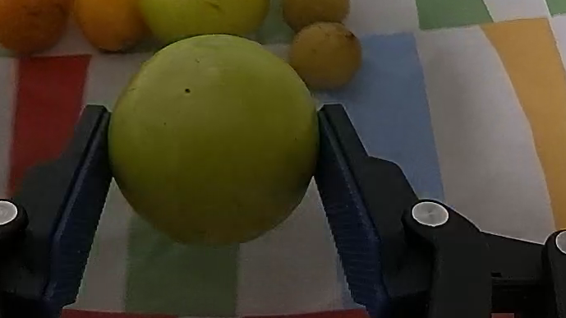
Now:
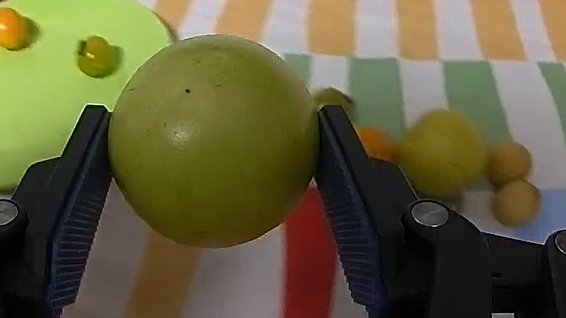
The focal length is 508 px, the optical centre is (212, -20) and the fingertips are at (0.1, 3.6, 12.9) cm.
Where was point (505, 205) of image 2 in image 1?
[310, 55]
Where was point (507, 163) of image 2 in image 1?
[310, 0]
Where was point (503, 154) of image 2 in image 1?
out of view
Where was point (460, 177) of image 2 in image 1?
[220, 20]
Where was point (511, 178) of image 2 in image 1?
[317, 19]
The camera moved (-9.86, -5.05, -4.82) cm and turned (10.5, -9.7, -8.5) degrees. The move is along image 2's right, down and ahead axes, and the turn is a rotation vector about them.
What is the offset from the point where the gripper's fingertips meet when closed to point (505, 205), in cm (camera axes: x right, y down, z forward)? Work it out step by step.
Match in image 1: (310, 55)
Lens distortion: too large to triangulate
Depth ≈ 21.6 cm
Right of the camera ≈ 15.4 cm
Down from the camera ≈ 11.8 cm
From the fingertips = (right, down, depth) - fingertips = (15.4, 11.8, 21.6) - (0.1, 3.6, 12.9) = (15.3, 8.2, 8.7) cm
If I closed now, would that point be between the fingertips? no
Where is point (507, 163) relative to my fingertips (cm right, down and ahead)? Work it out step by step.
Match in image 1: (310, 0)
Lens distortion: too large to triangulate
Depth ≈ 23.5 cm
Right of the camera ≈ 16.4 cm
Down from the camera ≈ 10.2 cm
From the fingertips = (right, down, depth) - fingertips = (16.4, 10.2, 23.5) - (0.1, 3.6, 12.9) = (16.3, 6.6, 10.6) cm
If I closed now, would that point be between the fingertips? no
